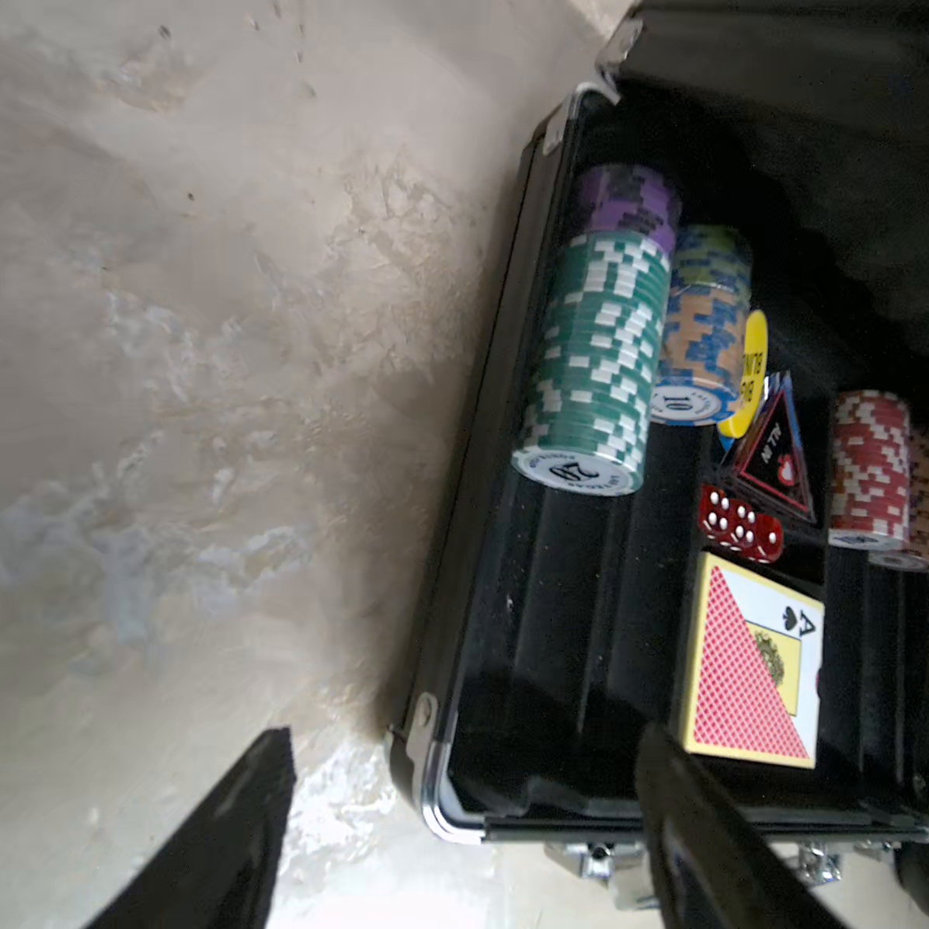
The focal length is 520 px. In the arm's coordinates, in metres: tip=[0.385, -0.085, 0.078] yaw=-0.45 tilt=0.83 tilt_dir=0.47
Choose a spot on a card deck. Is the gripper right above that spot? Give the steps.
Card deck: at (753, 670)
Going straight down, the gripper lands at: (347, 678)
Error right in the picture ≈ 0.157 m
Error up in the picture ≈ -0.013 m
Picture right, in the arm's axes = (cos(yaw), sin(yaw)) = (cos(-0.45), sin(-0.45)) = (0.900, -0.435)
Picture up, in the arm's axes = (-sin(yaw), cos(yaw)) = (0.435, 0.900)
Move = error right · picture right + error up · picture up = 0.157 · (0.900, -0.435) + (-0.013) · (0.435, 0.900) = (0.136, -0.080) m
New position = tip + move = (0.385, -0.085) + (0.136, -0.080) = (0.521, -0.165) m
Distance to move = √(0.136² + (-0.080)²) = 0.158 m
Lined up (within 0.02 m)? 0.158 ≥ 0.02, so no
